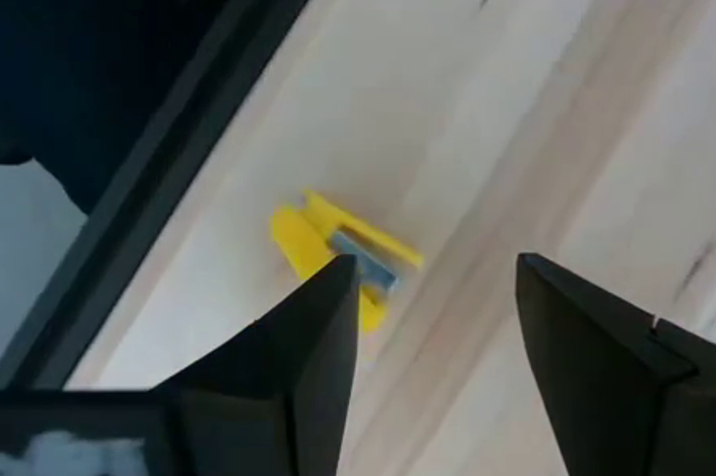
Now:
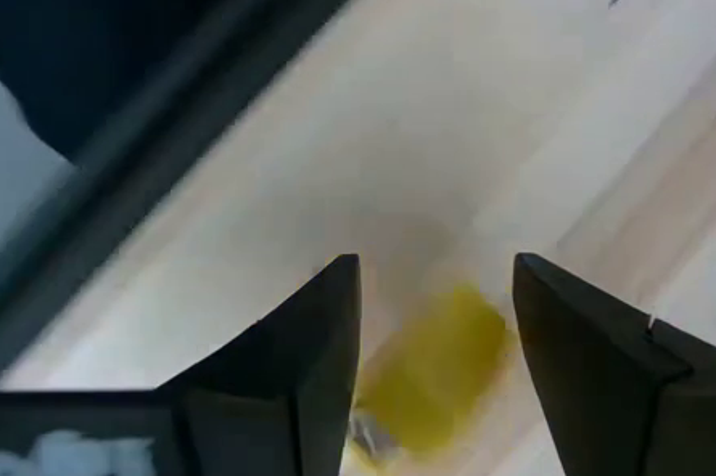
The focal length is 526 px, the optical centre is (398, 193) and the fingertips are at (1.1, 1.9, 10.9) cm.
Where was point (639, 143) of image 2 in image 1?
[524, 114]
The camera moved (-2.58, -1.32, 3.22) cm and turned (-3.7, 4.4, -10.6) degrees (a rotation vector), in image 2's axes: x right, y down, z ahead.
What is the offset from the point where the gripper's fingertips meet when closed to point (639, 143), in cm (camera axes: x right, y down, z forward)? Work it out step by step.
Same point in image 1: (524, 114)
Lens distortion: small
Without the rotation = (524, 114) rotated by (3.7, -4.4, 10.6) degrees = (499, 101)
Shift in x = 499 - 639 = -140 px
Pixels from centre = 499 - 398 = 101 px
Depth = (focal length * move right - pixels from centre * move ahead) / shift = (526 * (-2.58) - 101 * 3.22) / (-140) = (-1357.08 - 325.22) / (-140) = -1682.3 / (-140) = 12.0 cm
Right of the camera = (x - centre x) * depth / focal length = (639 - 398) * 12.0 / 526 = 5.5 cm
Down from the camera = (y - centre y) * depth / focal length = (143 - 193) * 12.0 / 526 = -1.1 cm
From the fingertips = (right, down, depth) - fingertips = (5.5, -1.1, 12.0) - (1.1, 1.9, 10.9) = (4.4, -3.0, 1.1) cm
Between the fingers? no
